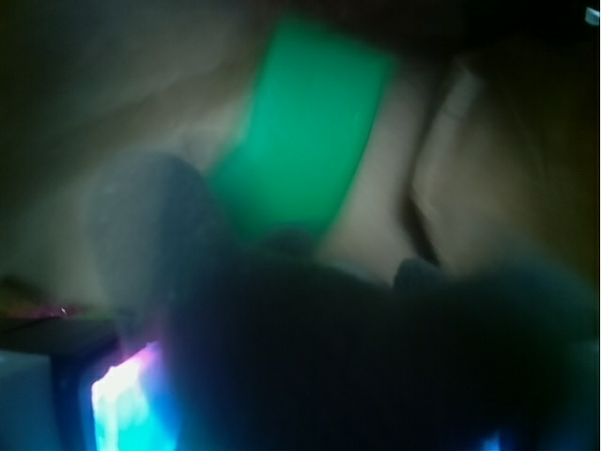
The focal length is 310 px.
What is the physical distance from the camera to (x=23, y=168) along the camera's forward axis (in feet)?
0.257

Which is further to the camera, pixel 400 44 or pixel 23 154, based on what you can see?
pixel 400 44

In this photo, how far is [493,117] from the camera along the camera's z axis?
102 mm

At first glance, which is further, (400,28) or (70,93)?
(400,28)

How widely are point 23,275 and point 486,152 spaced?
0.487ft

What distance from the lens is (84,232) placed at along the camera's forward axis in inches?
3.36

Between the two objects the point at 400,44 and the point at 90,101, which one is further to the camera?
the point at 400,44

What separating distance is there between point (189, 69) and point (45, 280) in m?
0.071

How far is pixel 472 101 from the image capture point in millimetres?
101

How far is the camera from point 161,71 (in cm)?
8.0

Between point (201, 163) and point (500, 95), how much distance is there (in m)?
0.103

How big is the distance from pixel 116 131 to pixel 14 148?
0.089 feet

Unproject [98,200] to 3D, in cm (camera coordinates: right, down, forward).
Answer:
(-5.3, -0.8, 8.5)

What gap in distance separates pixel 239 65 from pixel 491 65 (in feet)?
0.284

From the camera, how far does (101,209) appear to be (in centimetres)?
8.5

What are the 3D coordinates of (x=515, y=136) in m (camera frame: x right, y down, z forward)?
(0.079, -0.032, 0.101)

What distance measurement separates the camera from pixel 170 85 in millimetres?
83

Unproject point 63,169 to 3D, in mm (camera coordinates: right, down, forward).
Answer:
(-61, -17, 82)

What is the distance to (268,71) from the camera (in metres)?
0.090

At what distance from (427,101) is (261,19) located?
59 millimetres

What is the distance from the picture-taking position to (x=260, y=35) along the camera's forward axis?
86 mm
